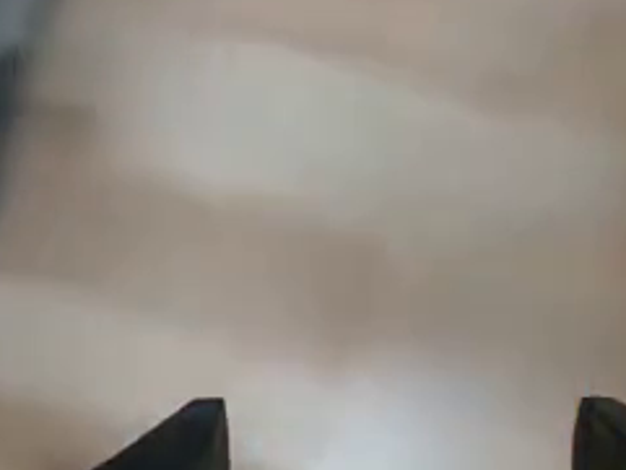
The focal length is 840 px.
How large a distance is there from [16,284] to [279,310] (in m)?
0.086

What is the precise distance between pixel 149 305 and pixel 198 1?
0.306 feet

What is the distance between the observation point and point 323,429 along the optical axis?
0.810 feet

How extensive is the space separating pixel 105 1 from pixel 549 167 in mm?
144

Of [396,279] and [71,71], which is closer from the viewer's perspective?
[396,279]

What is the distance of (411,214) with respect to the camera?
0.805 feet

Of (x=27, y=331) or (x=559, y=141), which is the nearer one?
(x=559, y=141)

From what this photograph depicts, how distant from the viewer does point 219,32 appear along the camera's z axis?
26.1cm

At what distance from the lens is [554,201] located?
237 millimetres

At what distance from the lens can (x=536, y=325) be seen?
236mm

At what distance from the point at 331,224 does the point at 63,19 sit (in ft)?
0.350

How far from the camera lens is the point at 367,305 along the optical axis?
0.808ft

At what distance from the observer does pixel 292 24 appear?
0.839 ft

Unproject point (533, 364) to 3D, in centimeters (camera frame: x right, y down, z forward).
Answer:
(6.3, 3.7, 23.5)

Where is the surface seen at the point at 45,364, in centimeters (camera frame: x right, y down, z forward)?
(-8.4, 4.1, 26.6)

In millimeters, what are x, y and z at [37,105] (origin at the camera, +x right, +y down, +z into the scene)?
(-86, -40, 272)

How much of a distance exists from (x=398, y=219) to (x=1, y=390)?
0.137 m

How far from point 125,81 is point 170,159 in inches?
1.11

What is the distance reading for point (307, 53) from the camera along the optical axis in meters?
0.254

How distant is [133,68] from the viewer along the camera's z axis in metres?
0.266

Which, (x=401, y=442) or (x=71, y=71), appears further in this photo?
(x=71, y=71)
